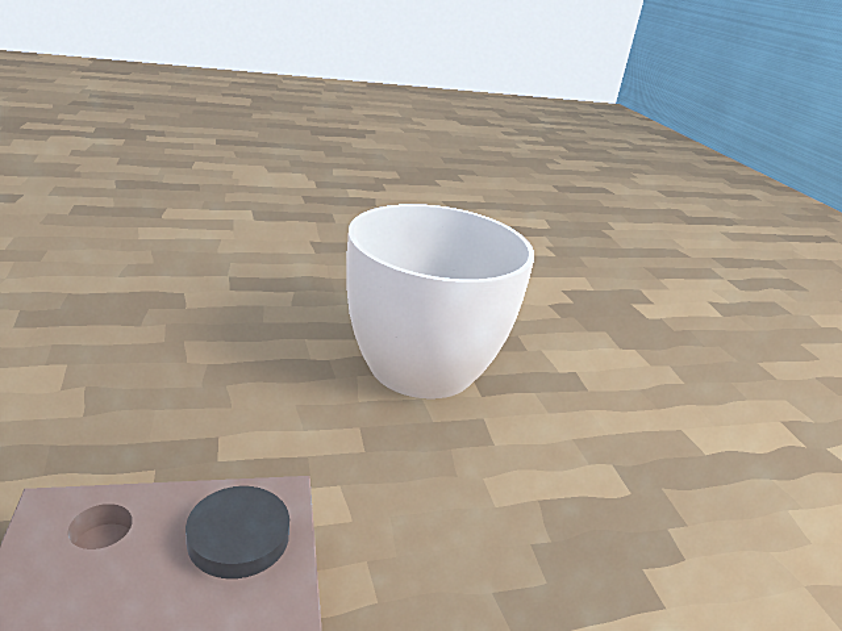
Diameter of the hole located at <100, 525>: 0.017 meters
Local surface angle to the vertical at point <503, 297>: 1 degree
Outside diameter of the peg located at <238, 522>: 0.030 meters
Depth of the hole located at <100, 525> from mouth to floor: 0.009 meters
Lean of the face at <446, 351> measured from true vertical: 11 degrees
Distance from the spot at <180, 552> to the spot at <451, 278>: 0.195 meters
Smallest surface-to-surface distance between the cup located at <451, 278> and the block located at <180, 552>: 0.075 meters
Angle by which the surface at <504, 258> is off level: 88 degrees
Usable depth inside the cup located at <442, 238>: 0.066 meters
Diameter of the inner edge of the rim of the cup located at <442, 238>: 0.078 meters
